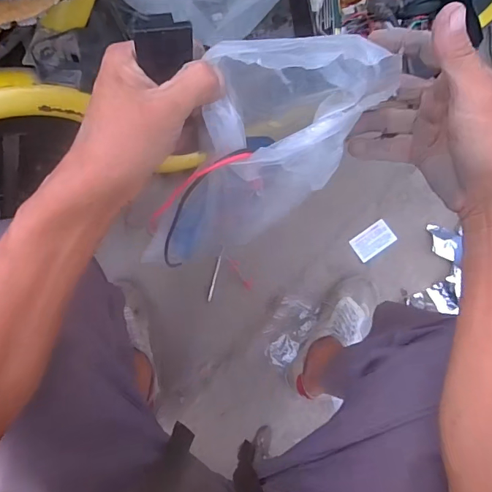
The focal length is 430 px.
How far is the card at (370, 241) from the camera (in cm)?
91.4
